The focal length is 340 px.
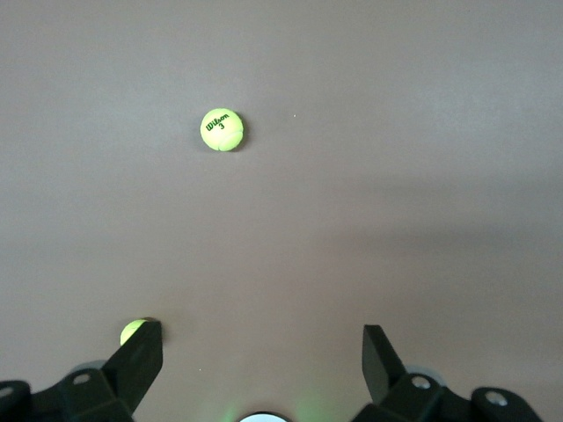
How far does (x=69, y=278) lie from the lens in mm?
651

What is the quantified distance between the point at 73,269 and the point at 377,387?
2.235 feet

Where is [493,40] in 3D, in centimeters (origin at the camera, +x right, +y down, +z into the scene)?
(34.0, -28.5, 55.0)

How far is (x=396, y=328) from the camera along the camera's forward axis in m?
0.65

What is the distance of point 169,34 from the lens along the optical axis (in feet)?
1.84

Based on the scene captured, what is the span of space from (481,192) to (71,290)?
2.578 ft

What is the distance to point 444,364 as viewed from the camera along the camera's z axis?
66.5 cm

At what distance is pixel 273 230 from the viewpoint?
0.62 meters

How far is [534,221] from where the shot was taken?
607 millimetres

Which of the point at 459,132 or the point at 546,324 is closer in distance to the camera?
the point at 459,132

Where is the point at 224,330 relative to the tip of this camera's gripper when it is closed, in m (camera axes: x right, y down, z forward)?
(-0.106, 0.163, 0.499)

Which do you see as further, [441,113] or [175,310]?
[175,310]

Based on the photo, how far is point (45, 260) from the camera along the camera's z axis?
645 millimetres

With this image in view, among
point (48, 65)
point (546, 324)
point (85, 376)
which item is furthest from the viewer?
point (546, 324)

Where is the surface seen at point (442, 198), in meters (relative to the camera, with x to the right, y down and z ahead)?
(0.281, -0.029, 0.602)

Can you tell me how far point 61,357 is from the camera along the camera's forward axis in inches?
26.99

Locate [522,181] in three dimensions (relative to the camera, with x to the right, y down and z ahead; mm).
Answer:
(418, -59, 594)

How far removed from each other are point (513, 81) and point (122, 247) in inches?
29.31

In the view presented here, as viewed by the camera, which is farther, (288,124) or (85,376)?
(288,124)

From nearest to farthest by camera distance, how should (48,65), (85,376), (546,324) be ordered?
(85,376) → (48,65) → (546,324)

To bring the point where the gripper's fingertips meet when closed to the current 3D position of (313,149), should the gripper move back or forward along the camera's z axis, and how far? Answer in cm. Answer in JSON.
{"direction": "forward", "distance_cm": 42.7}

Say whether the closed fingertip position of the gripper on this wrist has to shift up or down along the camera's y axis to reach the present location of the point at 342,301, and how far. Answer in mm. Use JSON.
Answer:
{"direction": "down", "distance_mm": 101}

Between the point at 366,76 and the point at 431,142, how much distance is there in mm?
160

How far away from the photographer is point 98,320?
667 mm

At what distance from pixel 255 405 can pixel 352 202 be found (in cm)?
46.1

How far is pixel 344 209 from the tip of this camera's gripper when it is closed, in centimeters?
46.7

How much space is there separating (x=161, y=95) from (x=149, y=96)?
0.02m
